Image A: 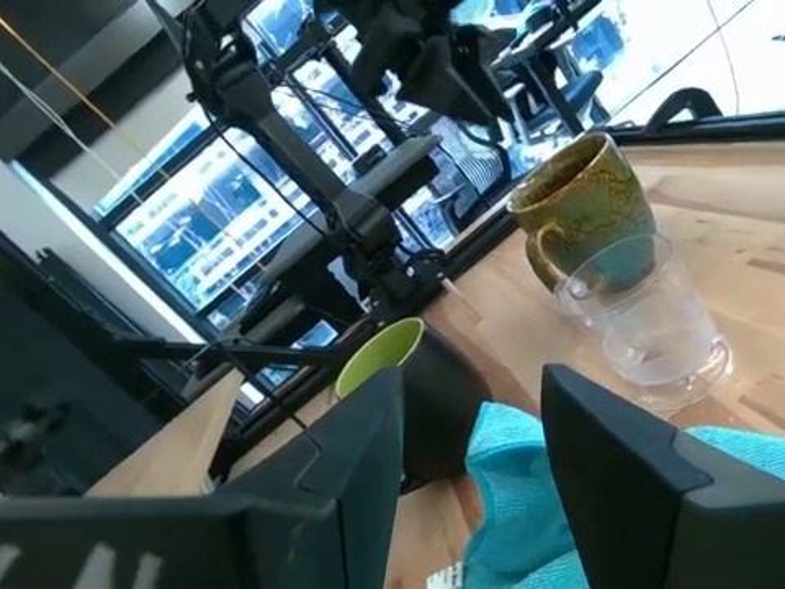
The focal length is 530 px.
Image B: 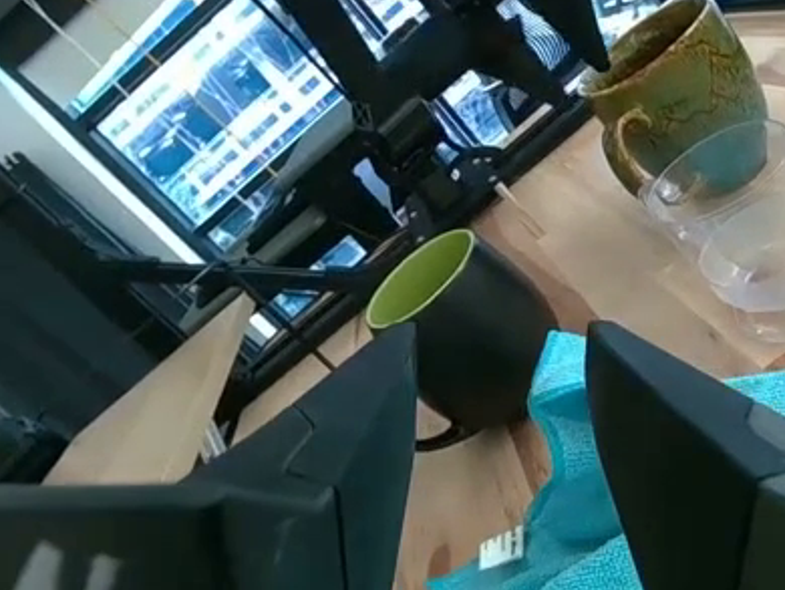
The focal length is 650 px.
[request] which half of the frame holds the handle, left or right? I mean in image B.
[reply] Right.
